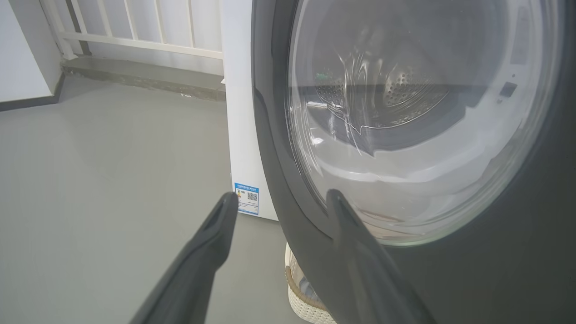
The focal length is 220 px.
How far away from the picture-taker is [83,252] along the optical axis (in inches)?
19.61

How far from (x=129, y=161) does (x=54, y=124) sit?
0.44 meters

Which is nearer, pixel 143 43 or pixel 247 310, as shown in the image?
pixel 247 310

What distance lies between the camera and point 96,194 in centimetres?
63.1

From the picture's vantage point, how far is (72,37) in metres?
1.10

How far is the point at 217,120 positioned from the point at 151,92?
487 millimetres

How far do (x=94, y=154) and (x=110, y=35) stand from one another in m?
0.79

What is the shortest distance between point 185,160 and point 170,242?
0.33 meters

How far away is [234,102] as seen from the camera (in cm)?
43.5

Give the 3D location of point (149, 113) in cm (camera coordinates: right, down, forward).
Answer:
(-63.1, -22.2, 100.7)

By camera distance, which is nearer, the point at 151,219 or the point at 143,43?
the point at 151,219

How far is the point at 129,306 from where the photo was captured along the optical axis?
42.9cm

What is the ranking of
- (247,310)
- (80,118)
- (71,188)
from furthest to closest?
(80,118)
(71,188)
(247,310)

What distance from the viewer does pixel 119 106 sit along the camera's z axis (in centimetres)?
102.8

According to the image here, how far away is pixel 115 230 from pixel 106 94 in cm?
91.9

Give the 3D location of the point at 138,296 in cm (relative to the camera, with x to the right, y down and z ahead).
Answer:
(-30.2, 27.2, 44.7)

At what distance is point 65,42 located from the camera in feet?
3.58

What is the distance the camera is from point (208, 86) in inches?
42.90

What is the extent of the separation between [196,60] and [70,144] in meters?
0.69

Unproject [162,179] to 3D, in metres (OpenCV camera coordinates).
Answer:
(-0.400, 0.056, 0.711)

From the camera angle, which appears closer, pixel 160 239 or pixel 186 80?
pixel 160 239

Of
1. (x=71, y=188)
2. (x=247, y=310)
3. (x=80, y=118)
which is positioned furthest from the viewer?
(x=80, y=118)

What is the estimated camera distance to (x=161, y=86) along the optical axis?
1.13 m
